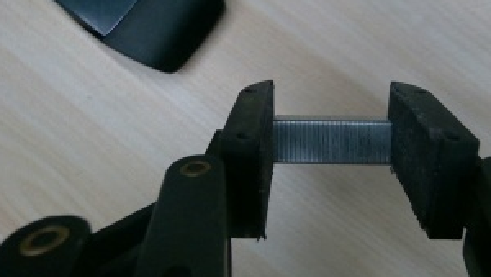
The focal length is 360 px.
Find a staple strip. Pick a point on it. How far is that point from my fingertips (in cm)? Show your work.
Where the fingertips would meet: pixel (328, 115), depth ≈ 11.2 cm
Staple strip: pixel (331, 141), depth ≈ 9.5 cm
Ahead = object depth − fingertip depth = 9.5 − 11.2 = -1.7 cm
Right of the fingertips ≈ -0.1 cm
Down from the fingertips ≈ 0.6 cm
Straight-line distance = √(ahead² + right² + down²) = √((-1.7)² + (-0.1)² + 0.6²) = 1.8 cm
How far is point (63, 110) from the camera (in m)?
0.156
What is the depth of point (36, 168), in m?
0.157
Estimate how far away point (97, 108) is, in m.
0.154
